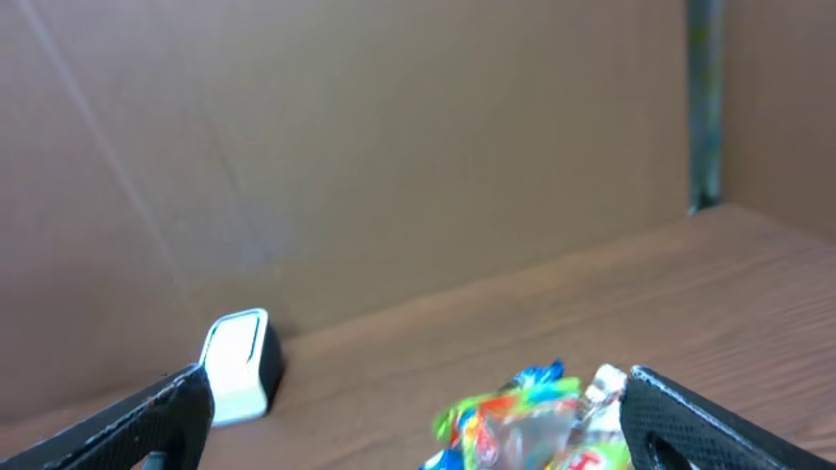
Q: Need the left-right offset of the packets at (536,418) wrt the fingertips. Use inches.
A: 3.9 in right
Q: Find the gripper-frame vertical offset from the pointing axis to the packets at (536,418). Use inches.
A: 8.3 in down
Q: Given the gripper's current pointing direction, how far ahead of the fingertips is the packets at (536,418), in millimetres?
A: 180 mm
